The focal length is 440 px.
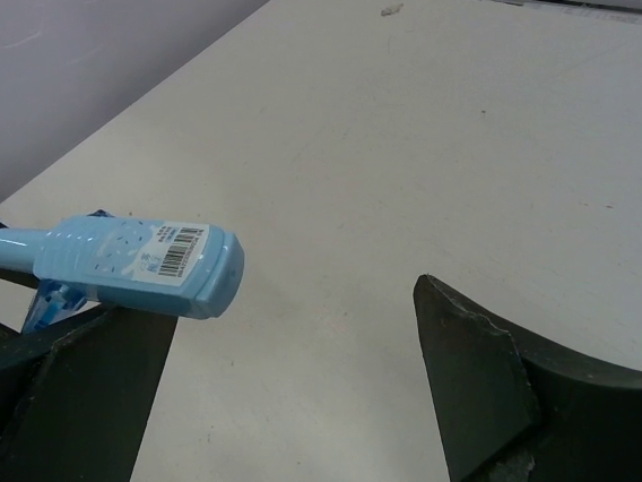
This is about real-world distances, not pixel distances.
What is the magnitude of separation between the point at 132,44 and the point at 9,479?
768 mm

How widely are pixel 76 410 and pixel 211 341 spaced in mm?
298

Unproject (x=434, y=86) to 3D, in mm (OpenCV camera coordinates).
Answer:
(123, -167, 478)

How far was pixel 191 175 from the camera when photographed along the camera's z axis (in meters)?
0.531

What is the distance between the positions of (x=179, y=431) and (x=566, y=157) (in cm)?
38.1

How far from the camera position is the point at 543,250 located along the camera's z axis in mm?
327

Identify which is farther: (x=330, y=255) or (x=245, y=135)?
(x=245, y=135)

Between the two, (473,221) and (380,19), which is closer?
(473,221)

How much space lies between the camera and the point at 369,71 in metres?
0.536

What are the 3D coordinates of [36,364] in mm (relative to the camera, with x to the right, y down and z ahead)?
(-49, 21, 74)

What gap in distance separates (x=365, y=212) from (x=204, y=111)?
32.8 centimetres

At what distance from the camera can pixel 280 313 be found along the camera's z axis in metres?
0.369

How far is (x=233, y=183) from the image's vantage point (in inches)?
19.49

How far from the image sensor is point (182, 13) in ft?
2.378

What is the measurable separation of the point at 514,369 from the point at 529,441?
0.039 ft

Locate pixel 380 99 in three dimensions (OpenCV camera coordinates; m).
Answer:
(0.067, -0.160, 0.497)

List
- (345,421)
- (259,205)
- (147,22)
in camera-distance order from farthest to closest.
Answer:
(147,22) > (259,205) > (345,421)

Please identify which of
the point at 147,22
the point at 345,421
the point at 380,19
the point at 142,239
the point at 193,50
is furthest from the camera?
the point at 193,50

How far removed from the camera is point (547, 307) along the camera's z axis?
30.1 cm

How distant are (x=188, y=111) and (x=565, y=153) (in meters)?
0.485

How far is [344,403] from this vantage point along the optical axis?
308 mm

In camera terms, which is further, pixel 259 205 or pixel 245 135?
pixel 245 135

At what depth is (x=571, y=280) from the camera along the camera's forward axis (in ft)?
1.005
